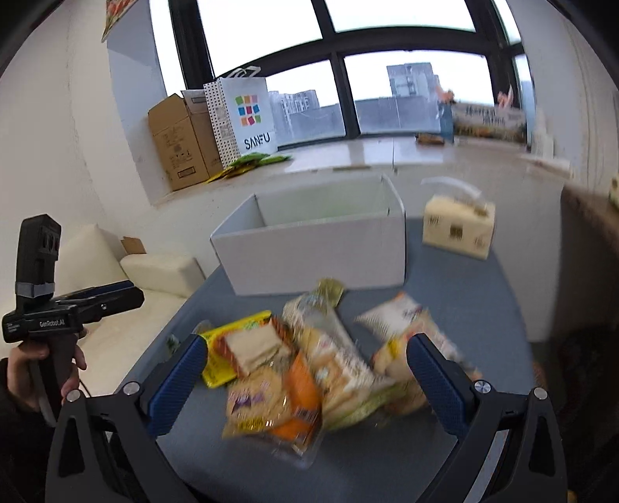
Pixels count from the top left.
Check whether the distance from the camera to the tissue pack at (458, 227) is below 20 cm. No.
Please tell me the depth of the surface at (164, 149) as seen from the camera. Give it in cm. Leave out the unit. 80.9
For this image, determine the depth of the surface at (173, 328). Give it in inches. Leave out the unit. 14.3
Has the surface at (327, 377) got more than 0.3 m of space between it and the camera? No.
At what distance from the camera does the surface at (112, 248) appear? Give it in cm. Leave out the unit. 107.0
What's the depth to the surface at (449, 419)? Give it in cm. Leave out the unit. 5.8
